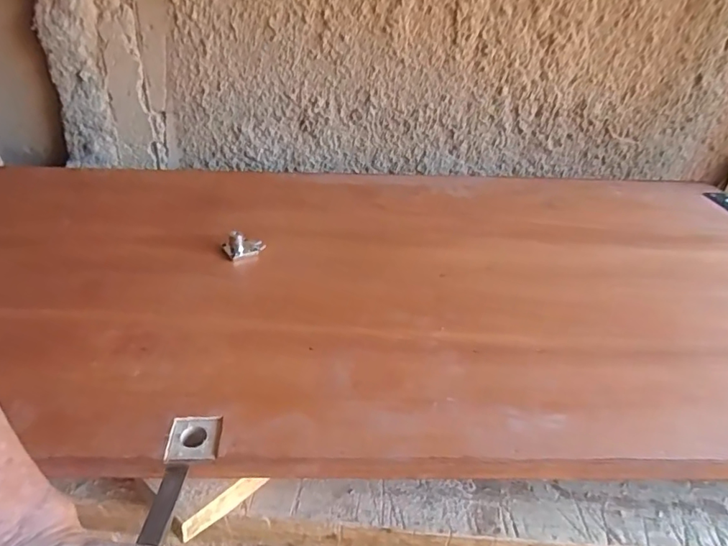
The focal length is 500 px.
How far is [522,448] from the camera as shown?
0.425 m

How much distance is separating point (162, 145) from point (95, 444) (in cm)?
71.4

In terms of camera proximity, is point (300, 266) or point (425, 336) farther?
point (300, 266)

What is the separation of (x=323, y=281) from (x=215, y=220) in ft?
0.710

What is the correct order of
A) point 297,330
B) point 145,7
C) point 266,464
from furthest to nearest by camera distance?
point 145,7
point 297,330
point 266,464

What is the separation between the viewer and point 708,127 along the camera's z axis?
3.259 ft

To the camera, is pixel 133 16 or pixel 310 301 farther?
pixel 133 16

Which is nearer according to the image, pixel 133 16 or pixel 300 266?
pixel 300 266

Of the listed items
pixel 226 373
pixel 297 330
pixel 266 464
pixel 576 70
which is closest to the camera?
pixel 266 464

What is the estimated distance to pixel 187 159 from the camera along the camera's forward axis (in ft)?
3.220

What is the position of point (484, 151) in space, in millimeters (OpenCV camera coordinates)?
(236, -242, 1004)

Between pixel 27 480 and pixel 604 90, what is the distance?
1.039 m

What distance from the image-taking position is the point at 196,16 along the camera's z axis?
0.853 m

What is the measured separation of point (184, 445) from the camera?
407 mm

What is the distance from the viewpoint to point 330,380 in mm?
470

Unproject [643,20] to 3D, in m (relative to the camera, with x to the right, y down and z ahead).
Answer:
(0.482, -0.438, 0.891)

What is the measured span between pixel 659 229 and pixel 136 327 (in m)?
0.740

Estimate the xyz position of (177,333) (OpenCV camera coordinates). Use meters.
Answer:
(-0.198, 0.064, 0.515)

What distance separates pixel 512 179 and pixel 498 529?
63.6 cm

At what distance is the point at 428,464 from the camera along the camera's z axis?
1.356ft

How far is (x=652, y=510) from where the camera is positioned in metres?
0.446

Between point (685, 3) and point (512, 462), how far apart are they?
88.0 centimetres

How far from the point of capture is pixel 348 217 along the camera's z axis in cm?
75.6
